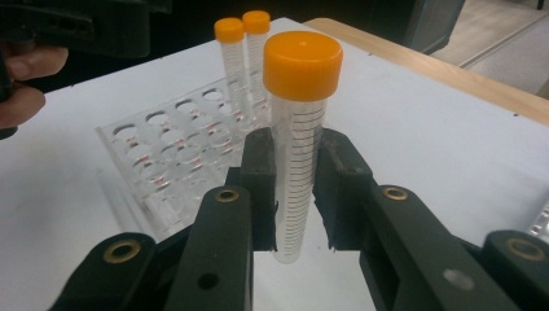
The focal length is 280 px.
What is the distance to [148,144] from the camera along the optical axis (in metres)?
0.19

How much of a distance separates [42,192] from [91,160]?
0.05 metres

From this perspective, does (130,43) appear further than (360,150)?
No

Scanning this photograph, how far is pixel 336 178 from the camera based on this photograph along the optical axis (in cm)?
7.6

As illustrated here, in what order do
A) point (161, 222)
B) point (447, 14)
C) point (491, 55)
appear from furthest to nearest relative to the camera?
point (491, 55) → point (447, 14) → point (161, 222)

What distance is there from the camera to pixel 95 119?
1.057 feet

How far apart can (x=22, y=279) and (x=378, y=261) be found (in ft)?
0.81

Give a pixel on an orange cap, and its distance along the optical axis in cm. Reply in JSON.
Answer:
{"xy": [302, 69], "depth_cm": 6.1}

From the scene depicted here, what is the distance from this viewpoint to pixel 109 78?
38.5 centimetres

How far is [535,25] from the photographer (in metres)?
2.20

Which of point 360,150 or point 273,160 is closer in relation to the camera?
point 273,160

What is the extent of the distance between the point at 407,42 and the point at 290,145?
1579 mm

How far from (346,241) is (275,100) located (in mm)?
45

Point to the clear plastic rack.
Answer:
(175, 161)

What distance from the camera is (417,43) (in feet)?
4.90

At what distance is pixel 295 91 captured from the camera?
6.5cm

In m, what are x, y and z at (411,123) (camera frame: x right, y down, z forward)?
(0.150, -0.035, 0.308)

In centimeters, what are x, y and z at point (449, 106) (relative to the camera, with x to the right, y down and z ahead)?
(20.6, -5.7, 32.7)

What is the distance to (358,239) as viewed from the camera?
0.264 feet
